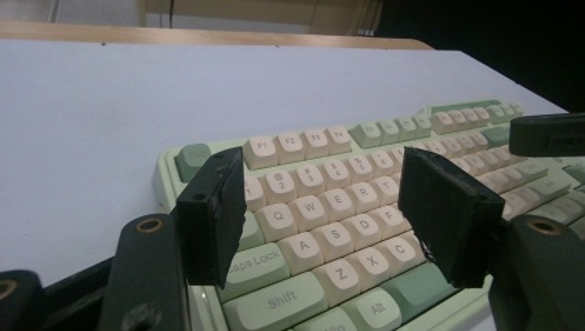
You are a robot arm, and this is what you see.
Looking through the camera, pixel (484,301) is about 15.0 cm away.
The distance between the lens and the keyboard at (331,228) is 15.1 cm.
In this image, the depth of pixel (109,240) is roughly 15.3 cm.
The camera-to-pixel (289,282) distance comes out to 12.6 cm.
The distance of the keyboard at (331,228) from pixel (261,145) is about 6.3 cm.
